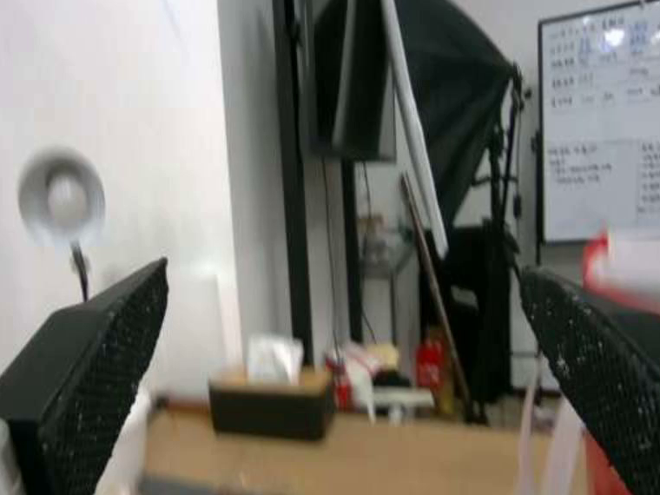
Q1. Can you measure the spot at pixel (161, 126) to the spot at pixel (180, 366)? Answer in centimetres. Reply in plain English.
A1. The distance is about 40.6 cm.

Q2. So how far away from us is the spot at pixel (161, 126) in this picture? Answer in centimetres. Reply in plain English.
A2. It's 91.8 cm away.

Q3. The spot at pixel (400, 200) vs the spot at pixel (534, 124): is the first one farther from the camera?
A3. Yes.

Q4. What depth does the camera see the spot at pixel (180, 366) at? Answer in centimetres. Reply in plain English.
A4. Around 93.0 cm.

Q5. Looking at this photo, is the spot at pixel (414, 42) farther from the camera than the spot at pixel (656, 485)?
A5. Yes.

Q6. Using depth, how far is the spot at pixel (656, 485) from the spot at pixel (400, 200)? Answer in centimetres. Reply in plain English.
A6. That's roughly 274.9 cm.

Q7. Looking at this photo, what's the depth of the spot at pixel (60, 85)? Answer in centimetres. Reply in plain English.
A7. It's roughly 99.4 cm from the lens.

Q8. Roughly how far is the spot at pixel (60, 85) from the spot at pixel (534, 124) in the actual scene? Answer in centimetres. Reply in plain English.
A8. Close to 224.0 cm.

